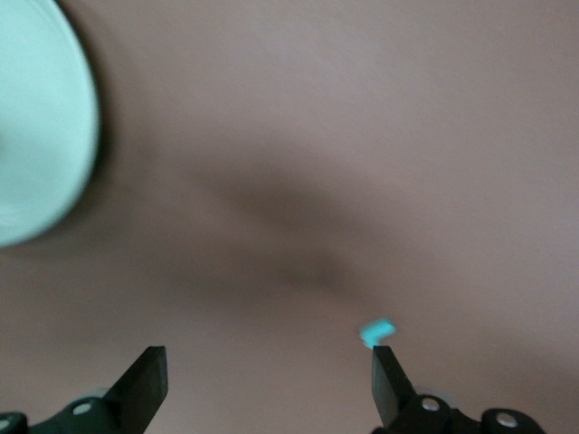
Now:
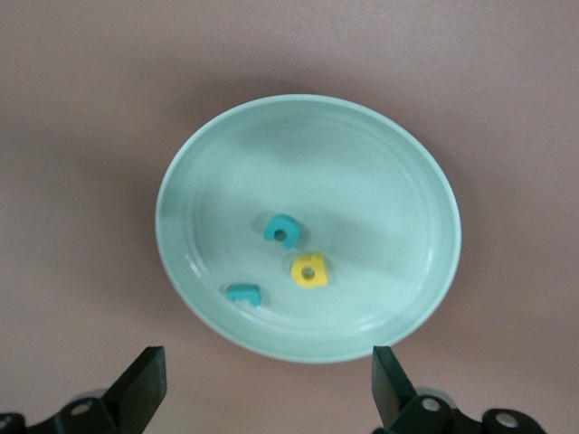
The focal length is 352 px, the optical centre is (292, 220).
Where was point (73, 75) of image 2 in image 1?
out of view
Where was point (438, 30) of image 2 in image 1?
out of view
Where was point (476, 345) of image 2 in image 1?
[172, 259]
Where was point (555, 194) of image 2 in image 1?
[213, 85]
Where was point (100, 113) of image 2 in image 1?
out of view
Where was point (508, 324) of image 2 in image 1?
[199, 233]
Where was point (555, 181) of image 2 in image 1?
[212, 70]
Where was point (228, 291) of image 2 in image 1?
out of view
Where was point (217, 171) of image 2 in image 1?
out of view
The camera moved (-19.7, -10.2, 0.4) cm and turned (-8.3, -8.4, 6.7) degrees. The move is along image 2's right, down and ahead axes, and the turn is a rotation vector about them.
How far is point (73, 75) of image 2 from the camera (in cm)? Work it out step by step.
In image 1: out of view, so can't triangulate
Depth by eye ≈ 22.1 cm
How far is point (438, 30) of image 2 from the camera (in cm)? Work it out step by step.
In image 1: out of view, so can't triangulate
Depth by eye ≈ 18.8 cm
